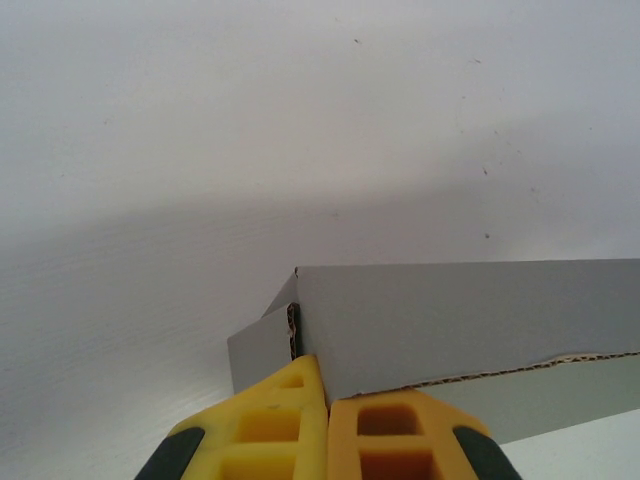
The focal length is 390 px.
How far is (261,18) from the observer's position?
24.0cm

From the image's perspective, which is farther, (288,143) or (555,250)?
(555,250)

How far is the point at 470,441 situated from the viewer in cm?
6.1

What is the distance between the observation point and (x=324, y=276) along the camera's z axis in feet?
0.333

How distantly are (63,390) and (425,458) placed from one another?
15.5 cm

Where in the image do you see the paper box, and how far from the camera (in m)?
(450,320), 0.098 m

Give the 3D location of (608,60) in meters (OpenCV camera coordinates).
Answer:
(0.257, -0.158, 0.342)

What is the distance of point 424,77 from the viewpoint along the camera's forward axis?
0.884 feet

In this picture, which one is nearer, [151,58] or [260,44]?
[151,58]

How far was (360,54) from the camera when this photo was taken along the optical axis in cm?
25.7

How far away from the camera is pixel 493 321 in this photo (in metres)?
0.101

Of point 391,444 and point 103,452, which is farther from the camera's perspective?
point 103,452

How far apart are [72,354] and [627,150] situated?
40.5 centimetres

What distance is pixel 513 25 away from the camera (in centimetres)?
31.5

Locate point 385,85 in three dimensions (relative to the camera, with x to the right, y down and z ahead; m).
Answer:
(0.045, -0.101, 0.256)

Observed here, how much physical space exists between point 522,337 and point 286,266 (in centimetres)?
12.4

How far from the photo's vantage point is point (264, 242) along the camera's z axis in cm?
20.2

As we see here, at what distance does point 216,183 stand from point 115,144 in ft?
0.170
